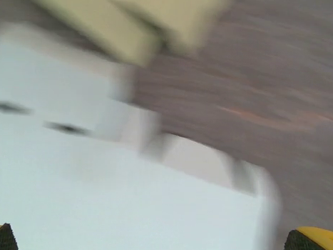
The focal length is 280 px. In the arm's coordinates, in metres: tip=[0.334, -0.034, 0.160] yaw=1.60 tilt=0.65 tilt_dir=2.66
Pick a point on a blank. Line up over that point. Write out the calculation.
Blank: at (101, 235)
Spot straight below the gripper: (91, 195)
Error right in the image ≈ 0.009 m
Error up in the image ≈ -0.033 m
Image right, in the arm's axes = (cos(yaw), sin(yaw)) = (cos(1.60), sin(1.60)) = (-0.029, 1.000)
Image up, in the arm's axes = (-sin(yaw), cos(yaw)) = (-1.000, -0.029)
Move = error right · image right + error up · image up = 0.009 · (-0.029, 1.000) + (-0.033) · (-1.000, -0.029) = (0.033, 0.010) m
Target = tip + move = (0.334, -0.034) + (0.033, 0.010) = (0.367, -0.024) m
Distance to move = √(0.033² + 0.010²) = 0.034 m
Lined up before the move (within 0.02 m)? 0.034 ≥ 0.02, so no
